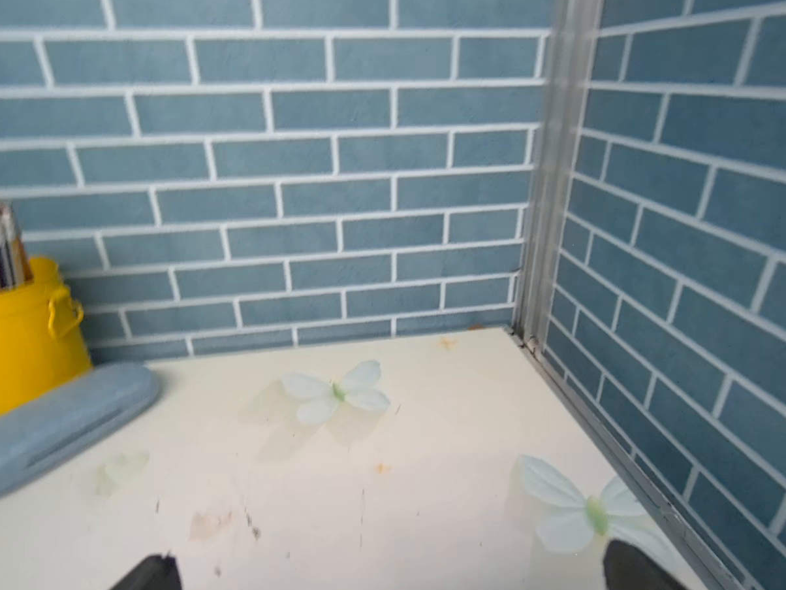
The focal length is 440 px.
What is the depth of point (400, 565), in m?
0.292
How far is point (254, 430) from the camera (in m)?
0.402
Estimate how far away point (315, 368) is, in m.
0.480
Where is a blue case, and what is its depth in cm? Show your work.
Pixel: (47, 432)
Edges: (31, 401), (66, 461)
Size in pixels = sqrt((66 - 31)^2 + (461 - 401)^2) = 69 px
Actual size: about 5.7 cm
Depth = focal length * actual size / size in pixels = 440 * 5.7 / 69 = 36.3 cm
